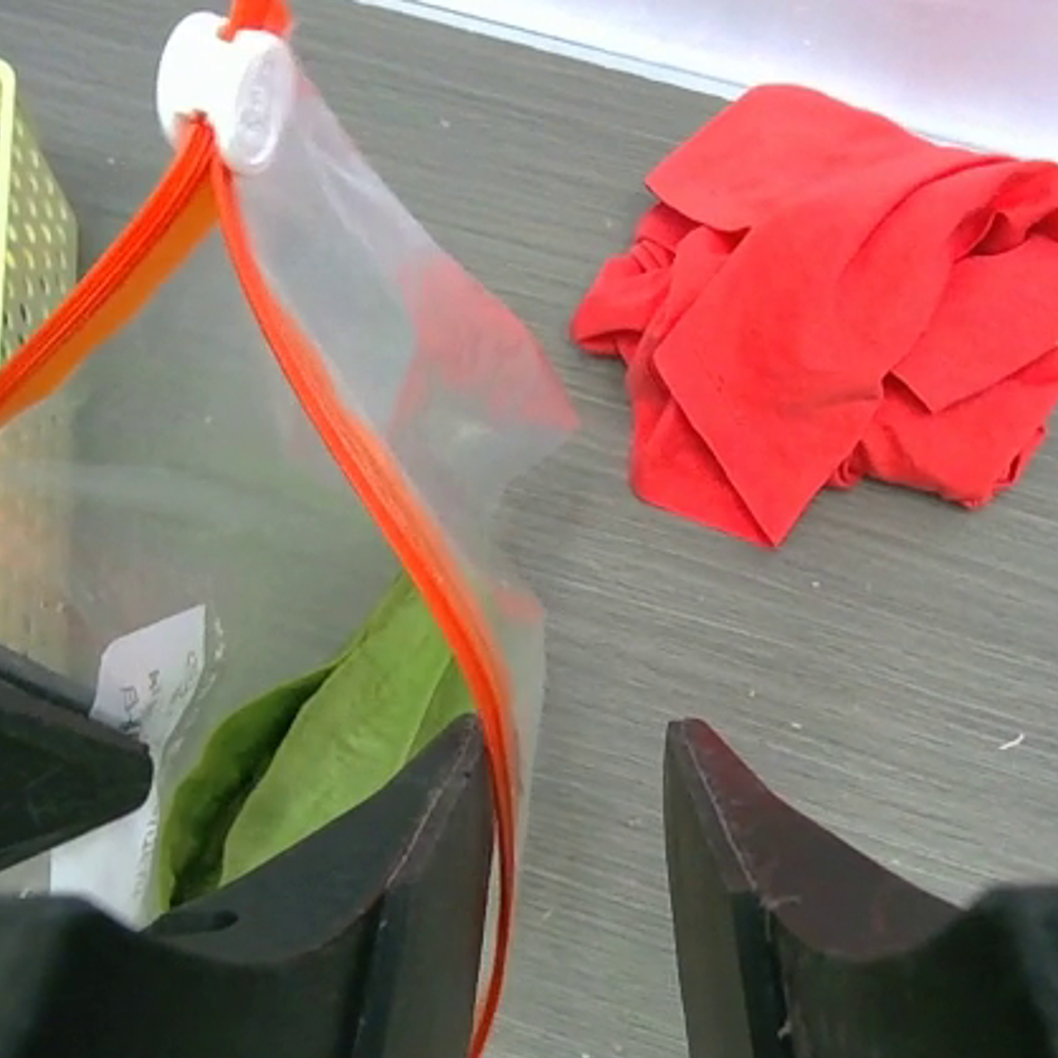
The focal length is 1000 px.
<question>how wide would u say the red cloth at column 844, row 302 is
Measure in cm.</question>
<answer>20.0 cm</answer>
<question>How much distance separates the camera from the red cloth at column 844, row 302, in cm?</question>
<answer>37.6 cm</answer>
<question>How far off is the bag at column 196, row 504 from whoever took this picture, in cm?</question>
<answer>43.4 cm</answer>
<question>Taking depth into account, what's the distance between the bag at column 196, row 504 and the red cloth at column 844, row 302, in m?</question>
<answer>0.284 m</answer>
